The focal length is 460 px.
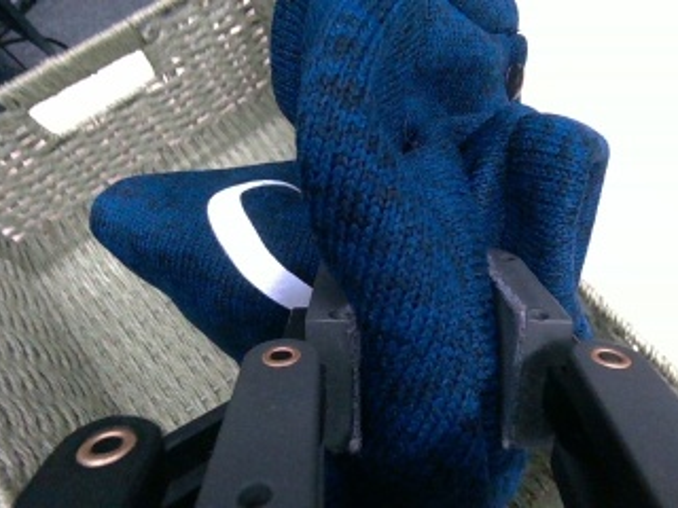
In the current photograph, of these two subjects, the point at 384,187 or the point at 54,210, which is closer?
the point at 384,187

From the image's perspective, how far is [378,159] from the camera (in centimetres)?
7.6

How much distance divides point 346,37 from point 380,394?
62 millimetres

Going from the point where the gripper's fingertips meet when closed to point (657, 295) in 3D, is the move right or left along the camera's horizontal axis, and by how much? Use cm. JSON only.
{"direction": "right", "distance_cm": 21.5}

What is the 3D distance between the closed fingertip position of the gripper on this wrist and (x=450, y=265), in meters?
0.032

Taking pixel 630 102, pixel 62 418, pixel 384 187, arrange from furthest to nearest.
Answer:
pixel 630 102 → pixel 62 418 → pixel 384 187

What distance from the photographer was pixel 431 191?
0.285ft

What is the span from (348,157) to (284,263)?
1.54 inches

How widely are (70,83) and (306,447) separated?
1.069 ft

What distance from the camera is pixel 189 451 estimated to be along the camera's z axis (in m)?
0.068

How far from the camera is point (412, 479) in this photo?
0.079 metres

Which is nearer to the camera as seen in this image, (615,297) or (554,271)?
(554,271)

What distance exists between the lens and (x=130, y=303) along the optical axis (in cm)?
35.6

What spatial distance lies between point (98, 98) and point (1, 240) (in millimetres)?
127

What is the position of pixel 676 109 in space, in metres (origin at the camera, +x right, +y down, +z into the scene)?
(0.288, -0.124, 0.366)

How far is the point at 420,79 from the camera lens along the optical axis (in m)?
0.097

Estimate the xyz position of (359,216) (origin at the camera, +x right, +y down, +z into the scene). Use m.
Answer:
(0.003, -0.006, 0.075)

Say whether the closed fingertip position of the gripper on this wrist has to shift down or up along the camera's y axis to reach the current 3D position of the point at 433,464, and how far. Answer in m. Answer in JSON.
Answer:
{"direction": "down", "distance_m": 0.029}

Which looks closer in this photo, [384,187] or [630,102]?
[384,187]

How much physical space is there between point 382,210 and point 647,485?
0.165ft

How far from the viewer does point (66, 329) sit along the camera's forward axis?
0.352 metres

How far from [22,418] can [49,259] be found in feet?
0.529

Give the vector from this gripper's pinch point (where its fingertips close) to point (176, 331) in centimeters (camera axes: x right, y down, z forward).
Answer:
(-13.6, 4.9, 23.2)

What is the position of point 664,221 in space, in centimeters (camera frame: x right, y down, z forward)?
(25.2, -2.6, 33.4)

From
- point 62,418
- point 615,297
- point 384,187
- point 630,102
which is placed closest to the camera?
point 384,187

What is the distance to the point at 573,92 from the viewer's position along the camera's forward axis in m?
0.381

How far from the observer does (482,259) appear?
0.088 metres
